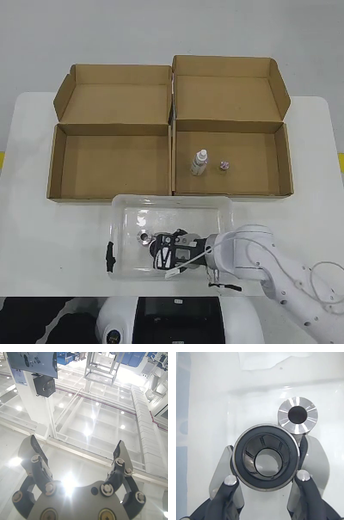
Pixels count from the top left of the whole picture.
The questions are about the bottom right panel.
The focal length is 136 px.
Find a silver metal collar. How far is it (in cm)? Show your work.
Location: (285, 415)
Opposite edges: (282, 403), (313, 427)
Size in pixels = √((313 - 282)² + (427 - 403)²) = 39 px
True size ≈ 3.8 cm
Depth = focal length × true size / size in pixels = 136 × 3.8 / 39 = 13.3 cm
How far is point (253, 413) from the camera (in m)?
0.19
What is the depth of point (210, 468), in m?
0.17
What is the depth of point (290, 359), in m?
0.15
